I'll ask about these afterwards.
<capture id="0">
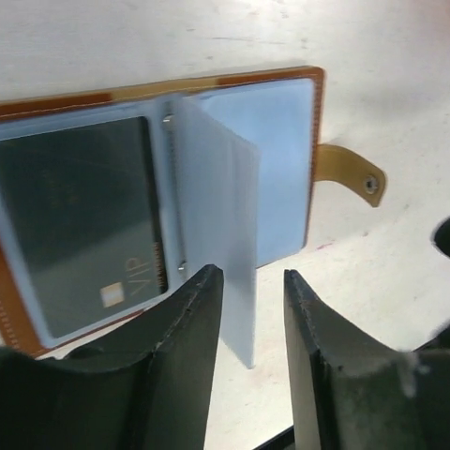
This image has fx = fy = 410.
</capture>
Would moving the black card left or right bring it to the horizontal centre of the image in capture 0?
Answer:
right
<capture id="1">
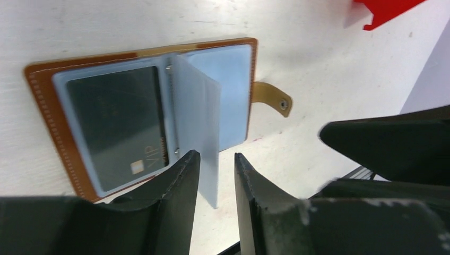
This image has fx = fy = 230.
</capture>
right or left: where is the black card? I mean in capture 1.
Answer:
left
